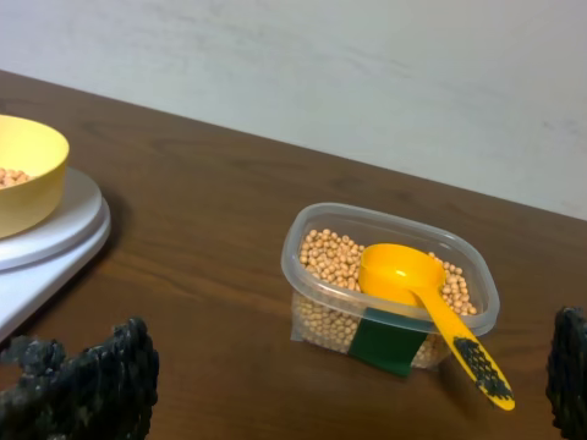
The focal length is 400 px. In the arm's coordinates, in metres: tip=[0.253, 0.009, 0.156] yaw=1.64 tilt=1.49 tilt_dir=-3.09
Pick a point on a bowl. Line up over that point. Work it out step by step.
Bowl: pixel (10, 142)
Spot straight below the gripper: below the picture
Gap right in the picture ≈ -0.255 m
Gap up in the picture ≈ 0.231 m
Picture right, in the arm's axes = (cos(yaw), sin(yaw)) = (cos(1.64), sin(1.64)) = (-0.069, 0.998)
Picture up, in the arm's axes = (-sin(yaw), cos(yaw)) = (-0.998, -0.069)
Move = gap right * picture right + gap up * picture up = -0.255 * (-0.069, 0.998) + 0.231 * (-0.998, -0.069) = (-0.213, -0.270) m
New position = tip + move = (0.253, 0.009) + (-0.213, -0.270) = (0.040, -0.261) m
Length of the move = sqrt((-0.213)^2 + (-0.270)^2) = 0.344 m
Lined up already (within 0.02 m)? 0.344 >= 0.02, so no
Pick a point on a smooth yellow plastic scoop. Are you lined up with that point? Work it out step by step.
Smooth yellow plastic scoop: pixel (401, 275)
Spot straight below the gripper: below the picture
Gap right in the picture ≈ 0.062 m
Gap up in the picture ≈ 0.167 m
Picture right, in the arm's axes = (cos(yaw), sin(yaw)) = (cos(1.64), sin(1.64)) = (-0.069, 0.998)
Picture up, in the arm's axes = (-sin(yaw), cos(yaw)) = (-0.998, -0.069)
Move = gap right * picture right + gap up * picture up = 0.062 * (-0.069, 0.998) + 0.167 * (-0.998, -0.069) = (-0.171, 0.050) m
New position = tip + move = (0.253, 0.009) + (-0.171, 0.050) = (0.082, 0.059) m
Length of the move = sqrt((-0.171)^2 + 0.050^2) = 0.178 m
Lined up (within 0.02 m)? 0.178 >= 0.02, so no
